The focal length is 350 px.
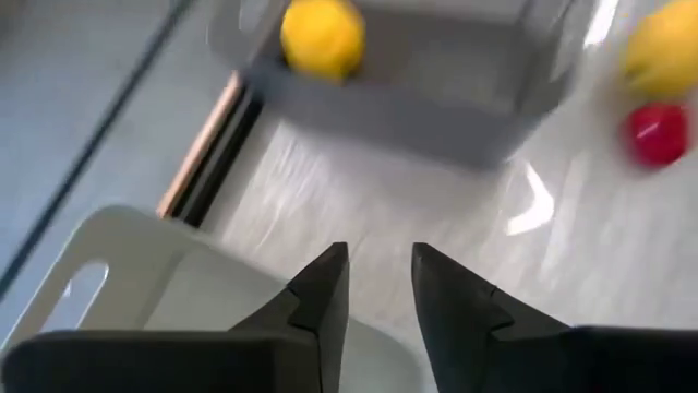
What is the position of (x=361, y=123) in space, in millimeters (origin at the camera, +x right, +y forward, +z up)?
(6, 221, 47)

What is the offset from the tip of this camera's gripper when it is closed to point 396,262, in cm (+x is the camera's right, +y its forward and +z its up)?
(1.8, 11.5, -2.1)

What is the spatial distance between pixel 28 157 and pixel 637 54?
190.3 cm

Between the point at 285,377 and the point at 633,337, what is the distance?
36 mm

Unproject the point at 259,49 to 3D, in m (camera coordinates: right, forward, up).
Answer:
(-0.064, 0.242, 0.103)

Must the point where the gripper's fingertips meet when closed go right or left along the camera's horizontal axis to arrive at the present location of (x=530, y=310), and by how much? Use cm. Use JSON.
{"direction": "right", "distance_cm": 2.3}

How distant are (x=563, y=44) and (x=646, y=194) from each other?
0.382 ft

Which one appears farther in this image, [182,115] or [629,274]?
[182,115]

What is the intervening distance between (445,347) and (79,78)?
1.91 meters

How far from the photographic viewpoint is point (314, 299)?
0.225ft

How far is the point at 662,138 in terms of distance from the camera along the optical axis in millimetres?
193

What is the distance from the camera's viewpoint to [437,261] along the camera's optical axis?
90 millimetres

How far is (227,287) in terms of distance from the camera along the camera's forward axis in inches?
9.52

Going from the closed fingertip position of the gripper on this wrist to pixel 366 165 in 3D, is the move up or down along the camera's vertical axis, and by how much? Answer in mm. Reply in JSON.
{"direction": "up", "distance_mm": 43}

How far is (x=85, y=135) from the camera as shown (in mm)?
1366

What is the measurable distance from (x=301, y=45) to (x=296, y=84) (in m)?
0.05

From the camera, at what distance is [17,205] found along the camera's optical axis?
134.3 cm

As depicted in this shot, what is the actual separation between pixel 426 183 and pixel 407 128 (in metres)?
0.05

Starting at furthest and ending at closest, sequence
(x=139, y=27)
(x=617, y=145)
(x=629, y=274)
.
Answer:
(x=139, y=27), (x=617, y=145), (x=629, y=274)

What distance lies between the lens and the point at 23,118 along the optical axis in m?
1.48

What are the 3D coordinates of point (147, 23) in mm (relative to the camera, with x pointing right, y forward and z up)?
(-866, 1487, 749)

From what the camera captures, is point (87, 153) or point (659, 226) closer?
point (659, 226)

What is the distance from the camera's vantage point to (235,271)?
24.4 centimetres

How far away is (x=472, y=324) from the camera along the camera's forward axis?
0.06 m

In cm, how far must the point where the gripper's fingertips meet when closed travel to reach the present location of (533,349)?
6.4

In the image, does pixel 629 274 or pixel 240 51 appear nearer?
pixel 629 274

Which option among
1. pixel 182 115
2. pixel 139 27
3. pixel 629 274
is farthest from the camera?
pixel 139 27
